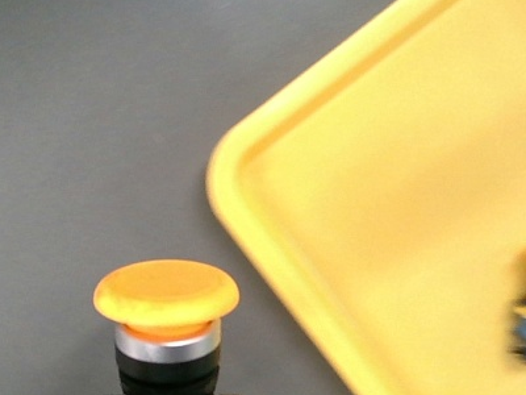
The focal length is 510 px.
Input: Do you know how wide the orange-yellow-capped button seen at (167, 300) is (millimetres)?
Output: About 38mm
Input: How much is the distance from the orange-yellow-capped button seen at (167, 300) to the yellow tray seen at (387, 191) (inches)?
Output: About 9.2in
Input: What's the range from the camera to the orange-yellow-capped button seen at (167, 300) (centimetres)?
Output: About 13.1cm
